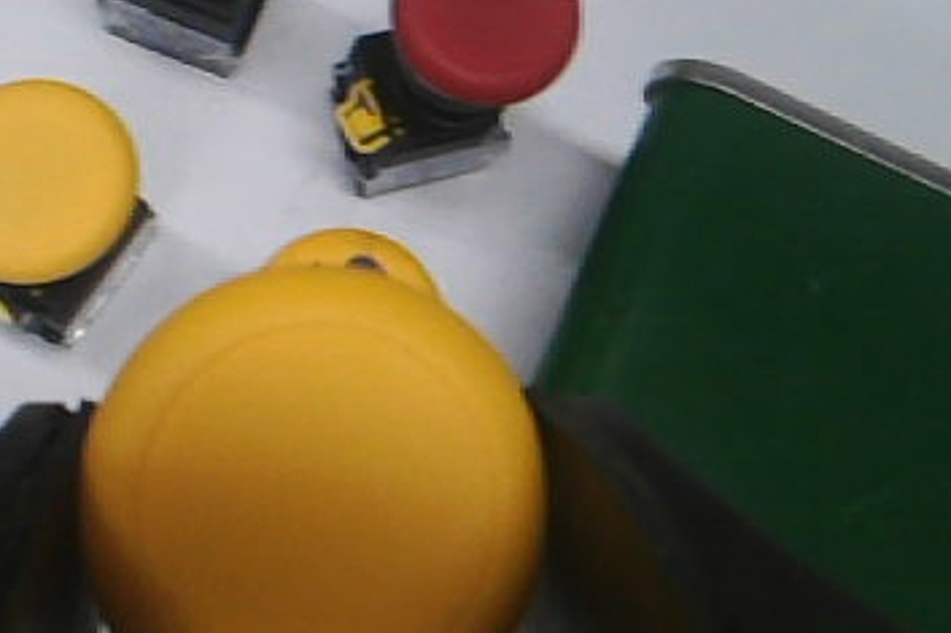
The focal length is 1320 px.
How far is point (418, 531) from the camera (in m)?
0.106
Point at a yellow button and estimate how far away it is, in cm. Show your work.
Location: (36, 165)
Edge pixels: (33, 82), (33, 284)
Size in pixels = 284 - 82 = 202 px
Actual size ≈ 3.8 cm
Depth = focal length × actual size / size in pixels = 1320 × 3.8 / 202 = 24.8 cm
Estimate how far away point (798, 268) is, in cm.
25.4
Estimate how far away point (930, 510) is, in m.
0.245
